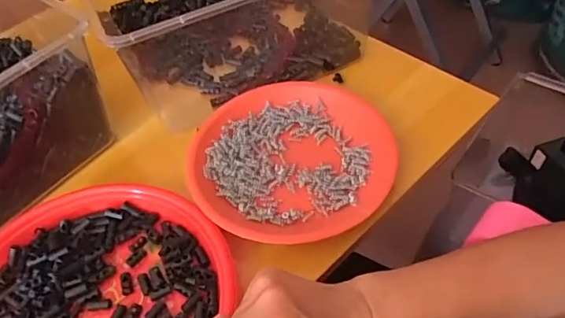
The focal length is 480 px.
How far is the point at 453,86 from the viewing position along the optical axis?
531 mm

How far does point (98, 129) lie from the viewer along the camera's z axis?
19.56 inches

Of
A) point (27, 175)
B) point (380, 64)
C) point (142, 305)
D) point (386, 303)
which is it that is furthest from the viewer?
point (380, 64)

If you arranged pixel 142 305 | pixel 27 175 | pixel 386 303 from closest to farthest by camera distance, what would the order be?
pixel 386 303 → pixel 142 305 → pixel 27 175

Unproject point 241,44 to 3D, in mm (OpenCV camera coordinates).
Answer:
(-51, -144, 601)

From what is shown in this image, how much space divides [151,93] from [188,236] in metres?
0.225

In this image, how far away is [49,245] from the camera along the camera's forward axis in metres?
0.423

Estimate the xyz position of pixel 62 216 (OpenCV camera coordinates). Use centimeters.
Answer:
(-20.6, 5.3, 44.8)

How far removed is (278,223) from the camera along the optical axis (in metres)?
0.434

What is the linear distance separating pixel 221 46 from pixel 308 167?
224 mm

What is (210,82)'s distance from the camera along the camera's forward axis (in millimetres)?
561

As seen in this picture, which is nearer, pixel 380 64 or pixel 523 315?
pixel 523 315

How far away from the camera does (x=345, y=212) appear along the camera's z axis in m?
0.426

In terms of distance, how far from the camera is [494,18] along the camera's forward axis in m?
1.274

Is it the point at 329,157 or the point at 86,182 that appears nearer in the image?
the point at 329,157

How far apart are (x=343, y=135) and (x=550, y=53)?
28.44 inches

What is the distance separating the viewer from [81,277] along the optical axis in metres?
0.411

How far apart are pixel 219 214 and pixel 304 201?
0.082 meters

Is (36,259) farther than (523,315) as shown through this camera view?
Yes

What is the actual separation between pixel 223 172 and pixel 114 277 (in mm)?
136

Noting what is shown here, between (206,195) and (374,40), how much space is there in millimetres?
294

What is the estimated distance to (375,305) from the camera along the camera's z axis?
0.319 m

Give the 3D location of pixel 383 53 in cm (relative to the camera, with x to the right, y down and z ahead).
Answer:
(12.1, -12.5, 57.1)
